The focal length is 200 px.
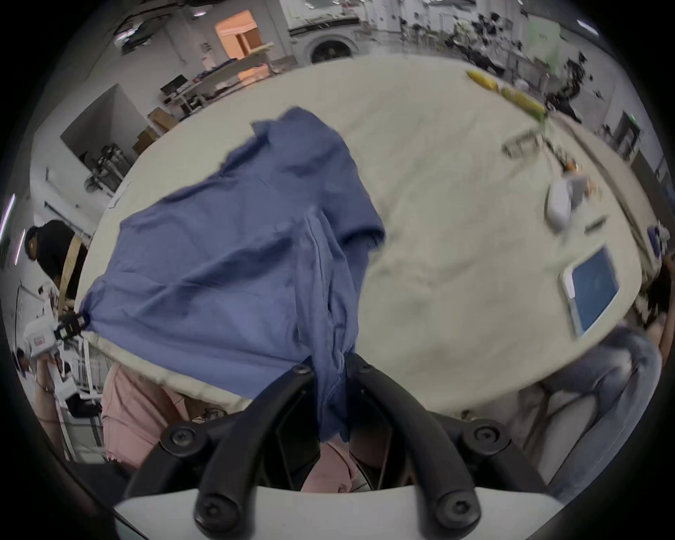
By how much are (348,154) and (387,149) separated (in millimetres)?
77

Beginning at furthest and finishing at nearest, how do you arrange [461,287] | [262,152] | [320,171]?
[262,152]
[320,171]
[461,287]

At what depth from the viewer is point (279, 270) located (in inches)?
7.41

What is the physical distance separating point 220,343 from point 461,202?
10.21 inches

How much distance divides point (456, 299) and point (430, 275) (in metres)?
0.030

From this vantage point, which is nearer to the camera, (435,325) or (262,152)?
(435,325)

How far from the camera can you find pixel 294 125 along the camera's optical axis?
0.196 m

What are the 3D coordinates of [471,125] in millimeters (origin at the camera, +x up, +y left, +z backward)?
(242, -223, -224)

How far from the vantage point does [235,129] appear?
13.99 inches

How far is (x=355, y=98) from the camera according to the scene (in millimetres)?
302

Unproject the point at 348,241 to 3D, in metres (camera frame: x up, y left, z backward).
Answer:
(0.020, -0.008, -0.139)

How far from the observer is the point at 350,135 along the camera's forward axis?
249 millimetres

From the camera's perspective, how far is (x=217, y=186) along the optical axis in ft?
0.654

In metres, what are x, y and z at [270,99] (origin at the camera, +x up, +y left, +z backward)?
(0.471, 0.184, -0.396)

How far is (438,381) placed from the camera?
0.131 m

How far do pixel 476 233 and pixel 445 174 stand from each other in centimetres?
8.2

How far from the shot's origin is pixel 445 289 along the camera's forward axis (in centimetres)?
14.9

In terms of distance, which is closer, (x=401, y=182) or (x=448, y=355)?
(x=448, y=355)

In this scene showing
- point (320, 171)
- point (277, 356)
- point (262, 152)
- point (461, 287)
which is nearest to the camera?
point (277, 356)

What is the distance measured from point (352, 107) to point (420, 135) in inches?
6.10

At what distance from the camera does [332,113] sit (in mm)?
289

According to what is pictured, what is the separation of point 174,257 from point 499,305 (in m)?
0.328

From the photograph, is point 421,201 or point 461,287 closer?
point 461,287
